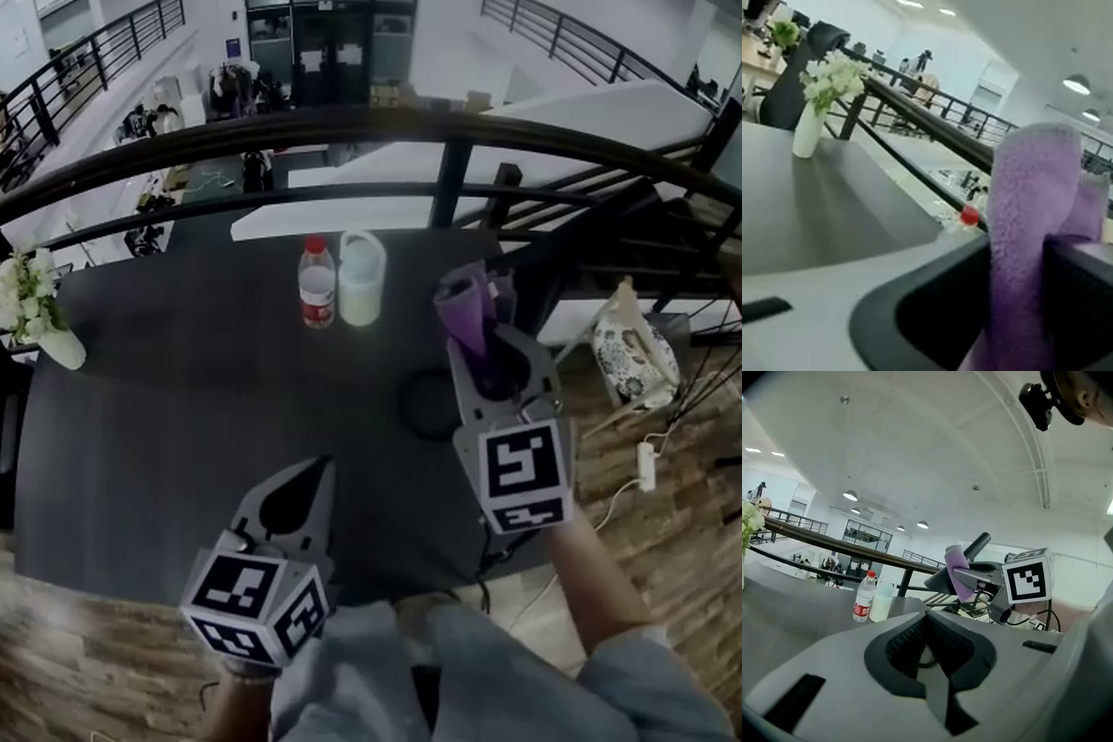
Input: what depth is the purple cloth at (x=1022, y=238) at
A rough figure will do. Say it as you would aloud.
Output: ten centimetres
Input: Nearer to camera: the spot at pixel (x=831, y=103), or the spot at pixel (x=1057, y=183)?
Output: the spot at pixel (x=1057, y=183)
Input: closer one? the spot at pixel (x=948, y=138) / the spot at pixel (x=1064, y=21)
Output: the spot at pixel (x=948, y=138)
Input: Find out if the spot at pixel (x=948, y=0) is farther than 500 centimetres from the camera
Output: no
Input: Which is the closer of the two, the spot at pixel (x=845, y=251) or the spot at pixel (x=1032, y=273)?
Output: the spot at pixel (x=1032, y=273)
